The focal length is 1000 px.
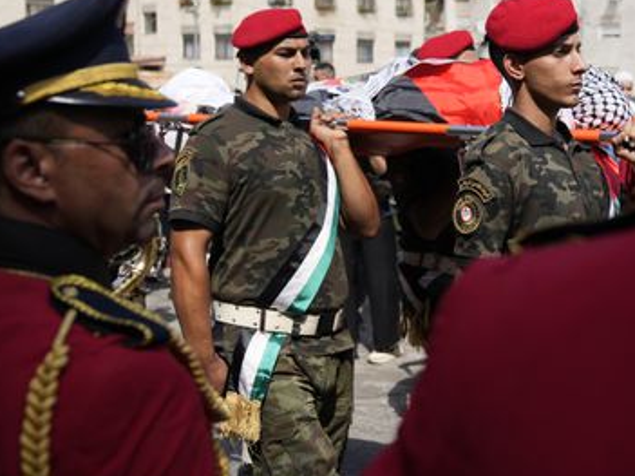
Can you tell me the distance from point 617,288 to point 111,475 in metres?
1.01

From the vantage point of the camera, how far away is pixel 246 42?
14.0 feet

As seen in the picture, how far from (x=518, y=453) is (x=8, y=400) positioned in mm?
1007

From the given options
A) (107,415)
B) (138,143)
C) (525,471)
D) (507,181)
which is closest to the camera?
(525,471)

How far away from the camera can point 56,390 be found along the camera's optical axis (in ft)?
5.30

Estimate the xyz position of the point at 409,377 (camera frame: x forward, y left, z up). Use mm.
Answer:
(7172, -664, -992)

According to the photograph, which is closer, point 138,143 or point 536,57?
point 138,143

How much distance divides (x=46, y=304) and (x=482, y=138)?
7.95ft

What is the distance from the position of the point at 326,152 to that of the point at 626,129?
1.24 meters

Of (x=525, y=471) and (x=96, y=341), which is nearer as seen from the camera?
(x=525, y=471)

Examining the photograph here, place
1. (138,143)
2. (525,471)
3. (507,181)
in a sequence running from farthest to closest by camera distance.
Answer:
(507,181) → (138,143) → (525,471)

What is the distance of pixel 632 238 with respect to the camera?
88 cm

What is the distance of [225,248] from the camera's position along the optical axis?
4.07 m

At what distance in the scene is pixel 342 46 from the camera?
2144 inches

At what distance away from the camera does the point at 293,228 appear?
4011 millimetres

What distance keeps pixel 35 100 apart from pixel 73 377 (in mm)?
513

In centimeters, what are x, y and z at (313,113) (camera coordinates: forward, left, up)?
(426, 1, 53)

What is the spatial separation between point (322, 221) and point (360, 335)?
14.7ft

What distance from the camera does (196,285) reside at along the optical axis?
3892 mm

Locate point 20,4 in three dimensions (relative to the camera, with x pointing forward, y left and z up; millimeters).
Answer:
(46168, 12793, 10275)

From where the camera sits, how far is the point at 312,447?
384 cm

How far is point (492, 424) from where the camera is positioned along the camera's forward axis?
866 millimetres

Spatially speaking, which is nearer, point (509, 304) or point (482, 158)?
point (509, 304)
